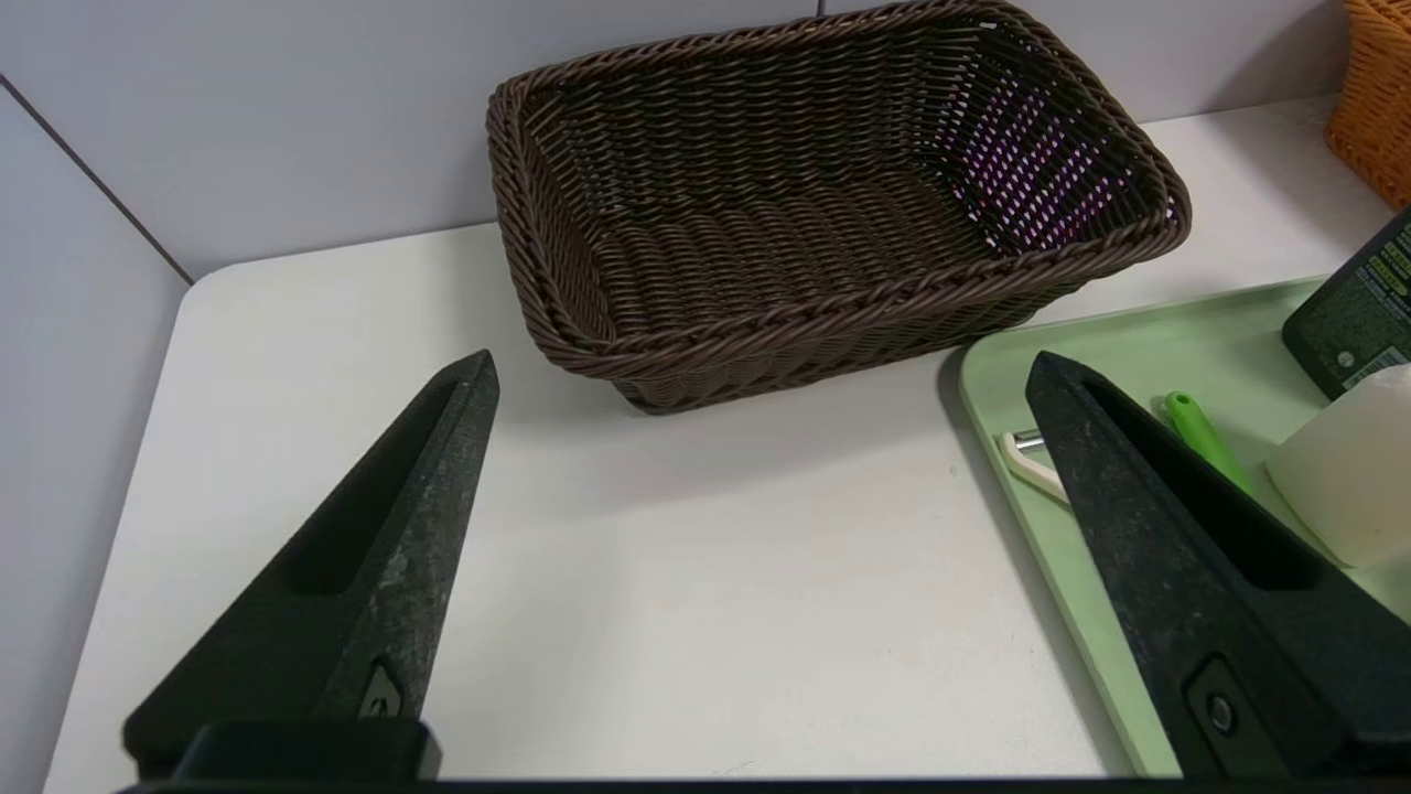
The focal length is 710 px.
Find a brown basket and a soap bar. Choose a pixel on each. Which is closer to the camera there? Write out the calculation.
Brown basket: at (810, 194), depth ~ 44.9 cm
Soap bar: at (1339, 467), depth ~ 30.3 cm
Comparison: 30.3 < 44.9
Answer: soap bar
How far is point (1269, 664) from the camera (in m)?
0.068
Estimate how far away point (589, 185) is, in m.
0.414
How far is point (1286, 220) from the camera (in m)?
0.437
